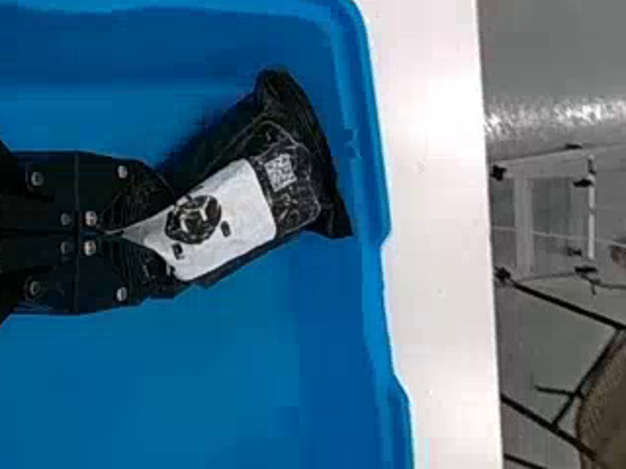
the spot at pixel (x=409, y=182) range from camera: 32.1cm
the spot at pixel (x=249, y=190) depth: 18.1cm
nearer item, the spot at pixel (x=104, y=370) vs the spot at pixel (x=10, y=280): the spot at pixel (x=10, y=280)
